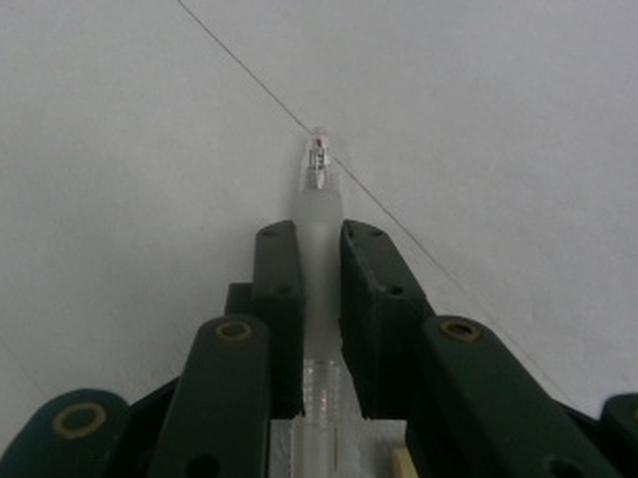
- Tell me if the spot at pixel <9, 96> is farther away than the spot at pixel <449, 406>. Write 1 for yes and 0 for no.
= 1
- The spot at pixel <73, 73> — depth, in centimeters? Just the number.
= 11.4
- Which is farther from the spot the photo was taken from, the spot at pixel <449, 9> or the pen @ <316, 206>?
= spot at pixel <449, 9>
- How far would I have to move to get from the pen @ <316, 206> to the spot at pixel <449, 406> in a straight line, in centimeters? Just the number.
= 5.0
